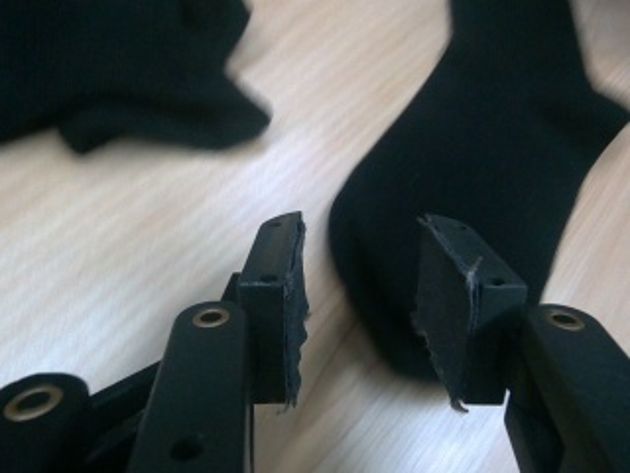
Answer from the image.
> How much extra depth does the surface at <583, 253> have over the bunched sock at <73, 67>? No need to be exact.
23 mm
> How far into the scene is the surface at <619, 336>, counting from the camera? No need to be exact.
148 mm
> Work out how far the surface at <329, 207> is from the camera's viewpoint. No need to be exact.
155 mm
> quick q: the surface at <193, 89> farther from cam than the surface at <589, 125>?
no
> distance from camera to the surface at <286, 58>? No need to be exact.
188 mm
